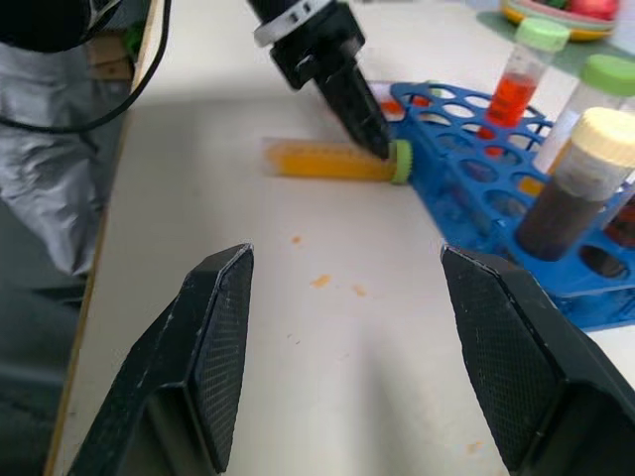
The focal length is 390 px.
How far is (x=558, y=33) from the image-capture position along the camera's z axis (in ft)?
0.871

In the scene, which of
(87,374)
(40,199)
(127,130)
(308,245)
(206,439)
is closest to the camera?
(206,439)

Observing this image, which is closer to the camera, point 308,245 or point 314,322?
point 314,322

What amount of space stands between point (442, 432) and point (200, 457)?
14.3cm

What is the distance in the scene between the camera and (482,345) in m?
0.080

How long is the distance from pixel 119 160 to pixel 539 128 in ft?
1.128

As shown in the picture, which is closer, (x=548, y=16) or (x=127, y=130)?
(x=127, y=130)

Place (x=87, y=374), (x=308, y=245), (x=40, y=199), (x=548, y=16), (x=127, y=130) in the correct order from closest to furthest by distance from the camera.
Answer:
(x=87, y=374) < (x=308, y=245) < (x=127, y=130) < (x=548, y=16) < (x=40, y=199)

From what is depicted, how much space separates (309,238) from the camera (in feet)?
0.841

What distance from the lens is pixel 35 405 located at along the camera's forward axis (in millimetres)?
328

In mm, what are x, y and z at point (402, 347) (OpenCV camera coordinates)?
(47, 57, 204)

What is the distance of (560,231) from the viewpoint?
0.192 metres

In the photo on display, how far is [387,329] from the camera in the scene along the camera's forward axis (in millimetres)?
212

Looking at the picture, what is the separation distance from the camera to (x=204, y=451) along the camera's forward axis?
6.5 cm

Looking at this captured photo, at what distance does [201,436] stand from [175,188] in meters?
0.239

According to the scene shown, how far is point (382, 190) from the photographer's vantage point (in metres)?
0.302

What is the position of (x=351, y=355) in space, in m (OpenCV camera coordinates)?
(0.020, 0.059, 0.198)

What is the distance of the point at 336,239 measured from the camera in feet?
0.848

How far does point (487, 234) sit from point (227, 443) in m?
0.203

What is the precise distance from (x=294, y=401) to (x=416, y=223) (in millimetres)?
156

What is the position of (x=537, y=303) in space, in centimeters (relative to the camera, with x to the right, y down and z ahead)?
(3.9, 1.1, 6.8)

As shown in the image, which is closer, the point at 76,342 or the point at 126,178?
the point at 76,342

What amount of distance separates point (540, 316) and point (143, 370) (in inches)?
2.53
